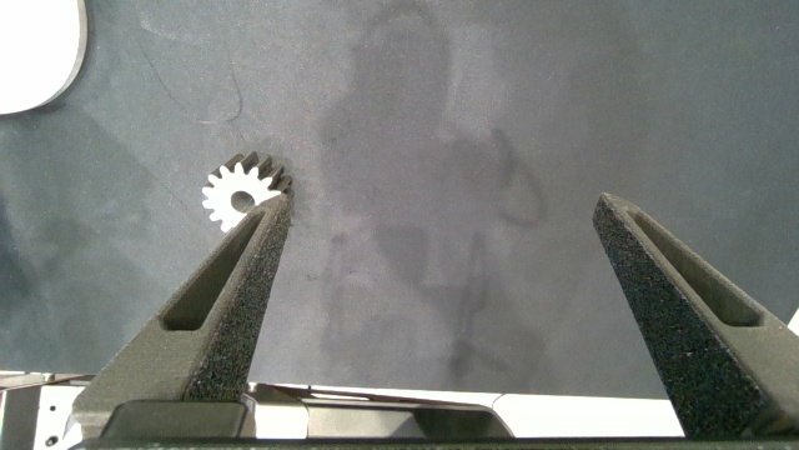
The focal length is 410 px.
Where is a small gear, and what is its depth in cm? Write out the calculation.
Position in the image: (245, 181)
Opposite edges: (207, 208), (277, 165)
Span in pixels = sqrt((277 - 207)**2 + (208 - 165)**2) = 82 px
Real span ~ 5.1 cm
Distance = focal length * real span / span in pixels = 410 * 5.1 / 82 = 25.5 cm
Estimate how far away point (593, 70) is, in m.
0.255
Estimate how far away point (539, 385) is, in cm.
36.9
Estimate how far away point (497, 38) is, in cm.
24.6
